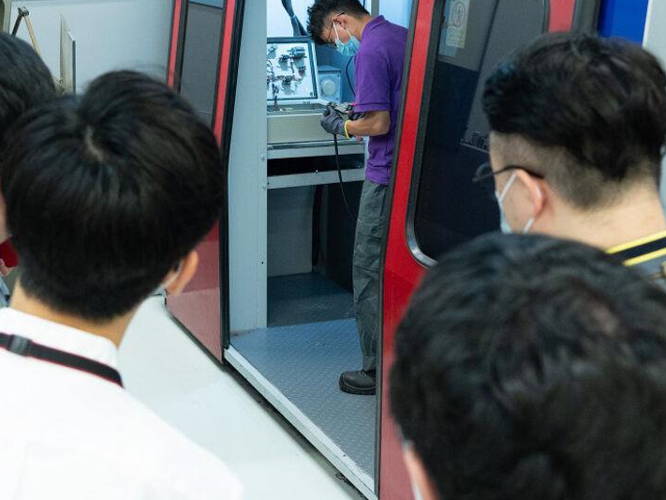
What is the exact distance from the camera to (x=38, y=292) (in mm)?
1227

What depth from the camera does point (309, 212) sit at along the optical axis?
18.8ft

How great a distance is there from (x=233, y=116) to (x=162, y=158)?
356 cm

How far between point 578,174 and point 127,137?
0.72 meters

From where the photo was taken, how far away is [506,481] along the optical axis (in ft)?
2.84

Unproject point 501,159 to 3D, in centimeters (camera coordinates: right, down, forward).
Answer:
(26, -14, 175)

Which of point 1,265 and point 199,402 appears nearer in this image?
point 1,265

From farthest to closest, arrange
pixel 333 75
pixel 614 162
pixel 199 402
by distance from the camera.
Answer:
pixel 333 75
pixel 199 402
pixel 614 162

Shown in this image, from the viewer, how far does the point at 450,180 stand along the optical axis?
3.12 meters

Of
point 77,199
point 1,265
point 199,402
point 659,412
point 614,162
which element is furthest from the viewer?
point 199,402

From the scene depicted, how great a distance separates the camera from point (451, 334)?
0.90 m

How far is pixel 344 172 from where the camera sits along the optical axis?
17.5 feet

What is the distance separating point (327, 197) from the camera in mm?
5700

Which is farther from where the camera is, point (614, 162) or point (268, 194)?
point (268, 194)

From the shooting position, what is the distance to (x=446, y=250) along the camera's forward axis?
3.17m

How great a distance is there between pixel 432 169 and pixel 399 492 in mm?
998

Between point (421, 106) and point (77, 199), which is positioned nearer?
point (77, 199)

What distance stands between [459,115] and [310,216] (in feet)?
8.97

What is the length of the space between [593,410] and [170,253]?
23.2 inches

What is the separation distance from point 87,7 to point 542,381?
4.89 metres

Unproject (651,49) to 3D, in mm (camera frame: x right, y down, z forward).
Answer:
(675, -427, 2383)

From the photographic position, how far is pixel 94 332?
124cm

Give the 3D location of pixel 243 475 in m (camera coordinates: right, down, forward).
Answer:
(-0.32, 0.80, 3.97)
